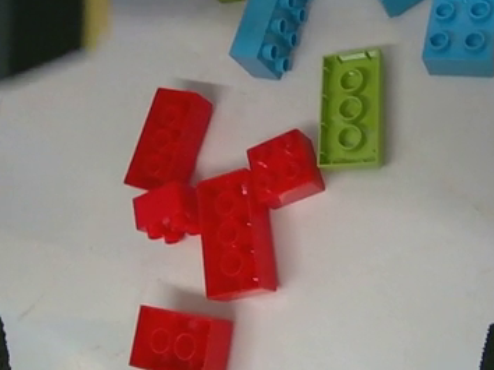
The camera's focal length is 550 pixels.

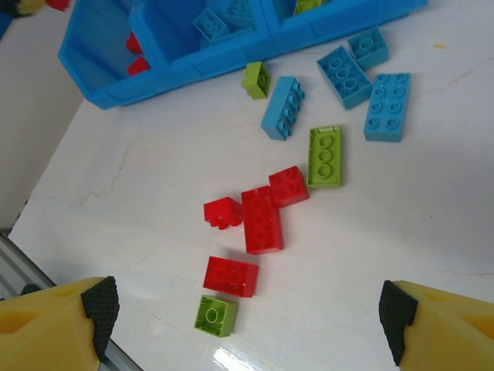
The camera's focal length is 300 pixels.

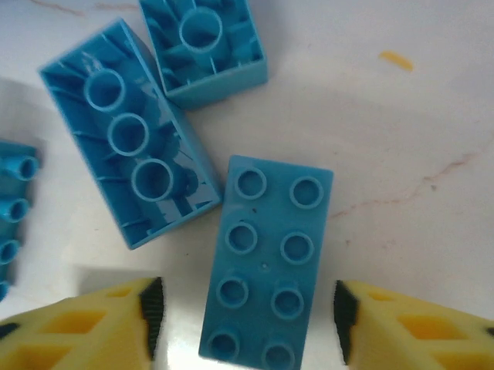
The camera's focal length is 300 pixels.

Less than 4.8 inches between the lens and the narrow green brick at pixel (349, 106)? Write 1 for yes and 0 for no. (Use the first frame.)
0
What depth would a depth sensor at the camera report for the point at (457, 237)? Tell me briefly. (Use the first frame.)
10.0 inches from the camera.
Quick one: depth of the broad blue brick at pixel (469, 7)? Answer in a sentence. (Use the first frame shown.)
It's roughly 10.0 inches from the lens.
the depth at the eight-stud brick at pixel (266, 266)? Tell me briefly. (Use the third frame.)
3.5 inches from the camera.
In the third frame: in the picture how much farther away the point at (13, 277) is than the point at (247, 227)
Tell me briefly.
Around 1.2 inches deeper.
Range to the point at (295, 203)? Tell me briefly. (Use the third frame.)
Roughly 3.4 inches.
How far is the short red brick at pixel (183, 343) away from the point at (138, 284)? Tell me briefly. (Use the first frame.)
About 2.4 inches, straight-line.
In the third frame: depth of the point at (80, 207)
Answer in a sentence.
I'd estimate 4.6 inches.
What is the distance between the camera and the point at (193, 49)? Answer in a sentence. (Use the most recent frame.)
The depth is 3.5 inches.
